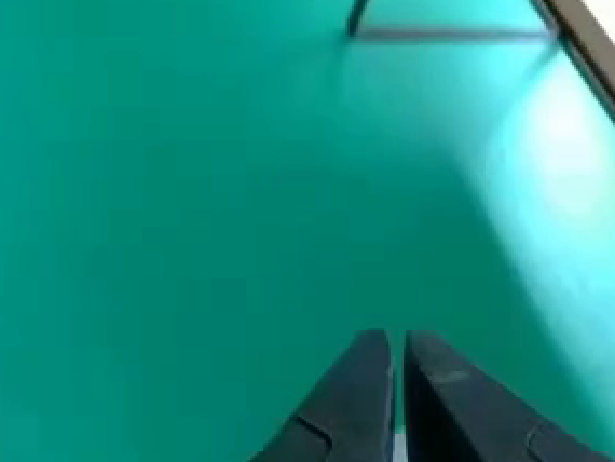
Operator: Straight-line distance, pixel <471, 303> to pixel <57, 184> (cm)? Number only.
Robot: 21.3
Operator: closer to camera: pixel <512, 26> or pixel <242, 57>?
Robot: pixel <242, 57>
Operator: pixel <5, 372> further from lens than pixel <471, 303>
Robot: Nope.
